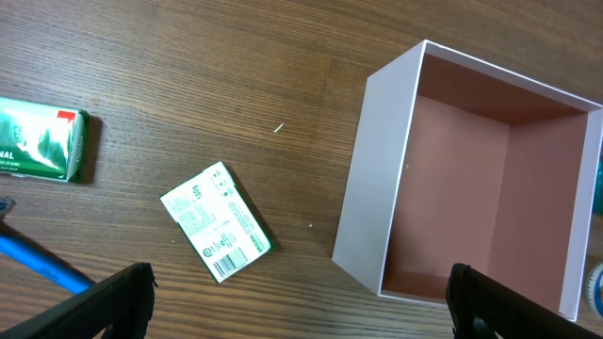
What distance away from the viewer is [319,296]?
0.974 ft

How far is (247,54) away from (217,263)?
18.9 centimetres

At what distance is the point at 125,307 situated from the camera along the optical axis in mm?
81

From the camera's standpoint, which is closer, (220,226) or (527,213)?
(220,226)

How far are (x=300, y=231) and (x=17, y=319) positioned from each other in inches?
9.25

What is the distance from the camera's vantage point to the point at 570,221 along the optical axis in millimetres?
272

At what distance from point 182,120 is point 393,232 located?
0.23m

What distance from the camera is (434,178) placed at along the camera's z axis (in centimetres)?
33.0

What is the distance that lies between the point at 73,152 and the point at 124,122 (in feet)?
0.15

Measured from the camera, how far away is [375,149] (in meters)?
0.26

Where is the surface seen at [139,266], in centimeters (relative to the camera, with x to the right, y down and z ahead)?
(-4.7, 2.8, 8.9)

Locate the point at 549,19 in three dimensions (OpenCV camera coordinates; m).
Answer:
(0.309, -0.188, 0.378)

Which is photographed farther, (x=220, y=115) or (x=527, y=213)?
(x=527, y=213)

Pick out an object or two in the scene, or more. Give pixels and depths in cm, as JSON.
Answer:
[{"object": "green packet", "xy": [42, 145], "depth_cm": 22.0}]

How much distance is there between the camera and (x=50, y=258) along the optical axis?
0.24 m

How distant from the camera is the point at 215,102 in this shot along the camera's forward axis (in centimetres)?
27.8

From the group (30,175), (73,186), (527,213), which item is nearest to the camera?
(30,175)

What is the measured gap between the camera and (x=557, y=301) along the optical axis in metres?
0.27
